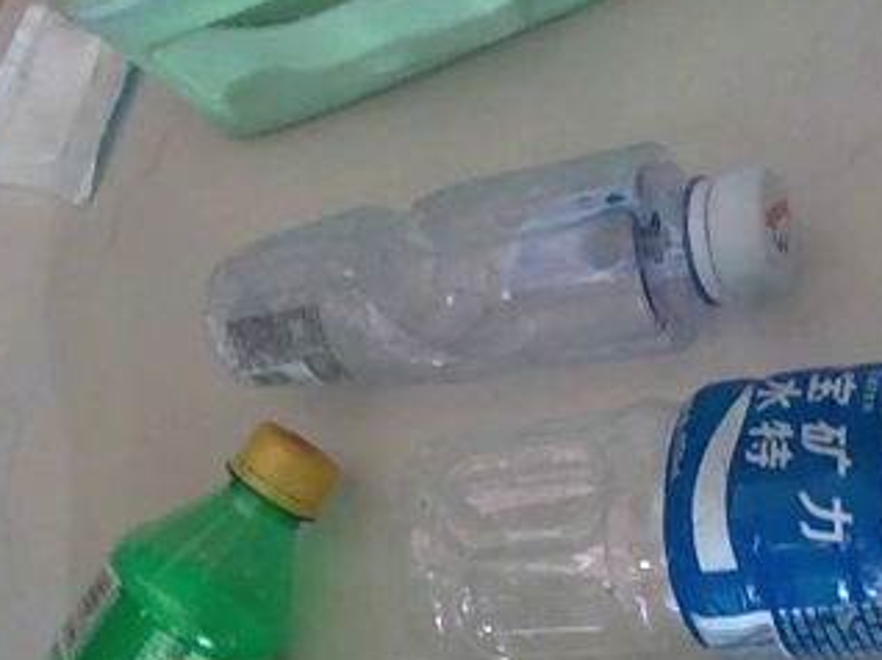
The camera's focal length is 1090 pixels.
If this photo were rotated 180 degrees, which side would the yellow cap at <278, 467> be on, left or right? Right.
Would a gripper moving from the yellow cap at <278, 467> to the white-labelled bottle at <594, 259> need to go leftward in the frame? No.
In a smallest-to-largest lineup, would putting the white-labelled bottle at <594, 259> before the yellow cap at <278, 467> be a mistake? Yes.
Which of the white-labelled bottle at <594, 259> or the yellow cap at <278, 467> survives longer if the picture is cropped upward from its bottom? The white-labelled bottle.
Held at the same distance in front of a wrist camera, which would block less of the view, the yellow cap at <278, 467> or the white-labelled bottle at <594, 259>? The yellow cap.
